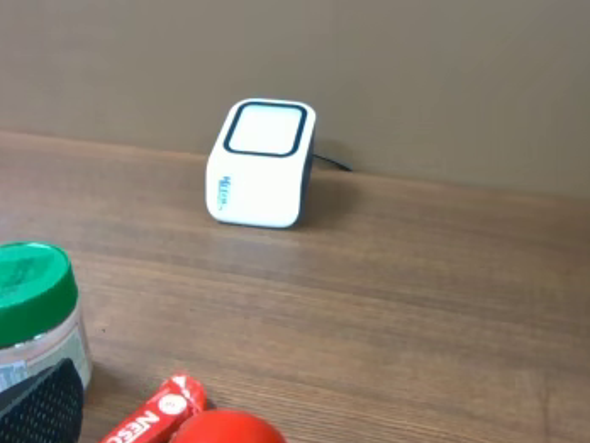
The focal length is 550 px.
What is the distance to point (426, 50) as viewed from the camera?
556 mm

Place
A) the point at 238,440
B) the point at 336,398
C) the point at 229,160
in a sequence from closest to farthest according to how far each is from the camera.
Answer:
the point at 238,440, the point at 336,398, the point at 229,160

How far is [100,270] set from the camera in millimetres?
462

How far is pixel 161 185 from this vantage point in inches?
23.66

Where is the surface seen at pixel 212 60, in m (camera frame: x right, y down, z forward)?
(-0.092, -0.183, 0.625)

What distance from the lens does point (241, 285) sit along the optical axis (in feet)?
1.457

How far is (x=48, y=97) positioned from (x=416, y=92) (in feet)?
1.486

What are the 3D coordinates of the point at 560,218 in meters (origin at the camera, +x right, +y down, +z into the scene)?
(0.274, -0.003, 0.543)

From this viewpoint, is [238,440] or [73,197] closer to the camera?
[238,440]

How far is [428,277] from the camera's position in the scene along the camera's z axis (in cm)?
45.2

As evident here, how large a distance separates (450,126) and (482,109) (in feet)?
0.127

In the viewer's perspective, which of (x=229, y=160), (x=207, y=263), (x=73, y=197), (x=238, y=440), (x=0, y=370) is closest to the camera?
(x=238, y=440)

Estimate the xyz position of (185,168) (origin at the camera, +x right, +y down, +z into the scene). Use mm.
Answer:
(-123, -61, 642)

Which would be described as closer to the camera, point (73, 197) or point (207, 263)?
point (207, 263)

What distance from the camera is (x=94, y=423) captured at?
328mm

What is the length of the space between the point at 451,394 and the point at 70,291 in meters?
0.233

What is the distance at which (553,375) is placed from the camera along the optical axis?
0.353m

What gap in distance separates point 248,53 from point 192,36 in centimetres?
6.7

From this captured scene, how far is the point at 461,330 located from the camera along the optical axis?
1.291 feet

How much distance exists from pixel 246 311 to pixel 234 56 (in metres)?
0.322

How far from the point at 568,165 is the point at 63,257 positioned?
1.644ft

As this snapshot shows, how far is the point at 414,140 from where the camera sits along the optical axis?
606 mm

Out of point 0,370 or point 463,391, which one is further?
point 463,391
